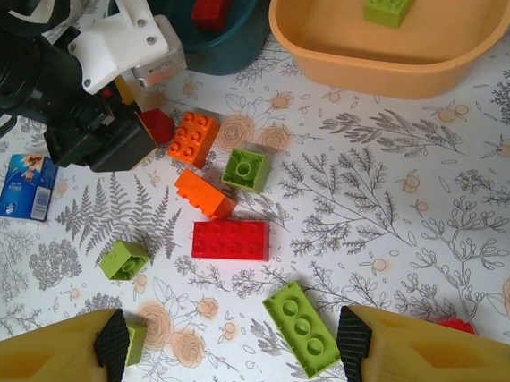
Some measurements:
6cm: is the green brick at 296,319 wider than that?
no
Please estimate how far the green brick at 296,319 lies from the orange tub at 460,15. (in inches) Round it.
approximately 11in
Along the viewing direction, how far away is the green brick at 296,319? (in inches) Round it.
approximately 10in
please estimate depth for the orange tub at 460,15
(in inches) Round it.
approximately 11in
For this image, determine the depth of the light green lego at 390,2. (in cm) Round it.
approximately 29cm
